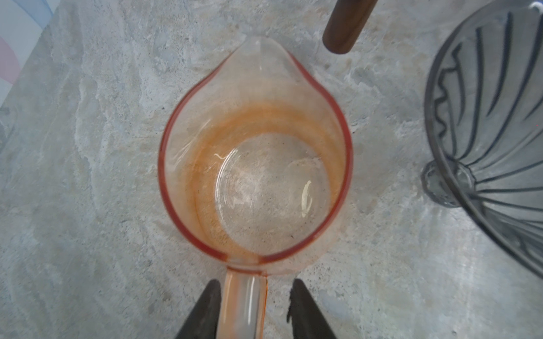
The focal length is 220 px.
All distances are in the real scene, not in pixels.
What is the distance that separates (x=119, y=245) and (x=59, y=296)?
0.058 m

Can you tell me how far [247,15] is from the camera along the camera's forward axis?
20.9 centimetres

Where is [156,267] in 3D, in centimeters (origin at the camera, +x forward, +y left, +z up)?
(16.3, 8.6, -6.8)

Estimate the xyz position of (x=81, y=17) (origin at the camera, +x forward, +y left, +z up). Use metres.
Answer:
(0.233, 0.215, 0.162)

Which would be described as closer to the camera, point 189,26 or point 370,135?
point 370,135

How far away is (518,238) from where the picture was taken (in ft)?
0.261

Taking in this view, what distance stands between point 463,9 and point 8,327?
43.2cm

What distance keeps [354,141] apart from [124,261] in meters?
0.196

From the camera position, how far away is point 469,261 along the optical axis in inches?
5.79

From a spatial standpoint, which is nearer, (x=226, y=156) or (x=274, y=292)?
(x=274, y=292)

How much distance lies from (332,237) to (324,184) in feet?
0.114

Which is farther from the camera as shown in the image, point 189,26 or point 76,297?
point 189,26

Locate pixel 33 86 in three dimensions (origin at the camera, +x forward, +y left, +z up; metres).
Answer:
(0.217, 0.254, 0.083)

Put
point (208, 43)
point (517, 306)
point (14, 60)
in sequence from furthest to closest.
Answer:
point (14, 60) > point (208, 43) > point (517, 306)

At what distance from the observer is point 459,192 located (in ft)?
0.256

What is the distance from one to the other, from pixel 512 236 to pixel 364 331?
100 millimetres

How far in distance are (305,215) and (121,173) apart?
0.513 feet

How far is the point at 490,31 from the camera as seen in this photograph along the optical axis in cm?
9.8

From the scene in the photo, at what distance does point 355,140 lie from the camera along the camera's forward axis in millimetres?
171

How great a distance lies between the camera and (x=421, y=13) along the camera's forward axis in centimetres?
19.1

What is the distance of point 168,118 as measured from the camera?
0.191m

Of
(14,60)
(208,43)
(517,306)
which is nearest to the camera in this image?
(517,306)

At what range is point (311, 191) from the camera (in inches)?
6.50
